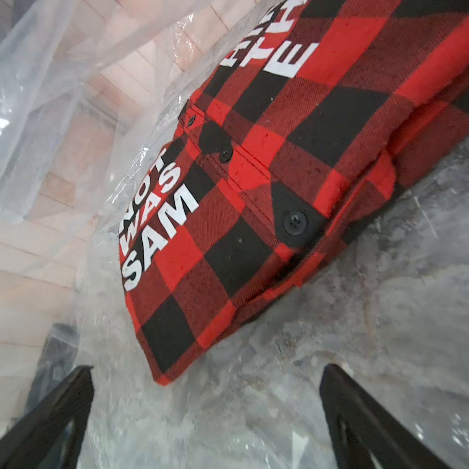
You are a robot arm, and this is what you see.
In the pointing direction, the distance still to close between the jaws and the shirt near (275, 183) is 0.090 m.
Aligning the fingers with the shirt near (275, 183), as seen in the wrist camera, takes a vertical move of 0.042 m up.
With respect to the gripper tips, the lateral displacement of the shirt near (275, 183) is 0.038 m to the right.
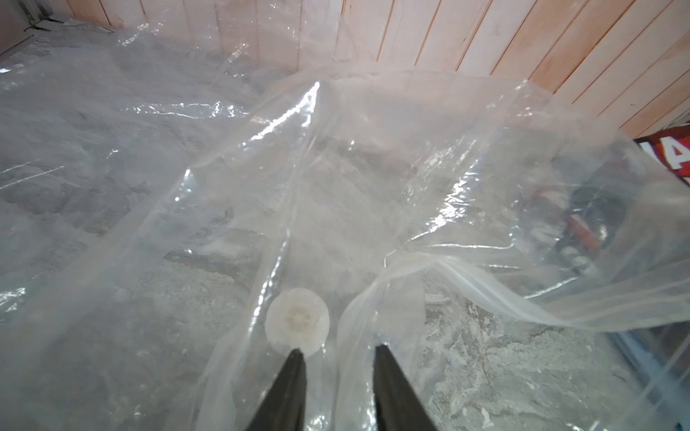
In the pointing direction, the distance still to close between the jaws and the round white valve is 0.089 m.
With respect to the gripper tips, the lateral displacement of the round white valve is 0.038 m to the left.
